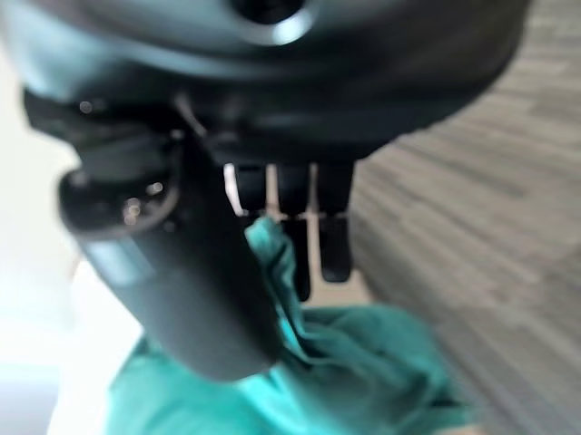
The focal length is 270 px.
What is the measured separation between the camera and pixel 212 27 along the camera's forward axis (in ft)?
0.132

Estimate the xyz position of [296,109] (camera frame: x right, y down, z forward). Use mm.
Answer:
(1, -22, 52)

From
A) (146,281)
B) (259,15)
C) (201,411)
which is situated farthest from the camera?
(201,411)

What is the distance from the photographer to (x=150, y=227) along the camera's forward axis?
56 mm

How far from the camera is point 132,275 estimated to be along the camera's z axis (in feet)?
0.198

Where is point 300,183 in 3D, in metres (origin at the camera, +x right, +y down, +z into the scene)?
(0.005, -0.021, 0.135)

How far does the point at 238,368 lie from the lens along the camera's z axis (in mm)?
87

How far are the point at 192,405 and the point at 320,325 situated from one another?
0.067 meters

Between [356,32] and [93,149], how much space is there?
53 mm

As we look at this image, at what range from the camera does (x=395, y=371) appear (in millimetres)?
117

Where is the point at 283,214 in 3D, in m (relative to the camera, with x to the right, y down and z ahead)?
(-0.003, -0.007, 0.148)

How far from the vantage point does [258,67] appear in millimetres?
45

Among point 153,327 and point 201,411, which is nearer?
point 153,327

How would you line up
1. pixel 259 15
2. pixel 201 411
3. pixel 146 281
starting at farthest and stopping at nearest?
pixel 201 411 > pixel 146 281 > pixel 259 15

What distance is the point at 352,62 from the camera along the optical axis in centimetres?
4.5

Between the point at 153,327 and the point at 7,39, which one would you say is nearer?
the point at 7,39

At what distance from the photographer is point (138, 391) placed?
0.126m

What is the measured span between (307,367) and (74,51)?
11.3cm

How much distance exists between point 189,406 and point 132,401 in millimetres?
28

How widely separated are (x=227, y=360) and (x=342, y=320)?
58mm

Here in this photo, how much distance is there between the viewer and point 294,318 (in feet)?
0.363

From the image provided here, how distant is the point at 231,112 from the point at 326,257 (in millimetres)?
92
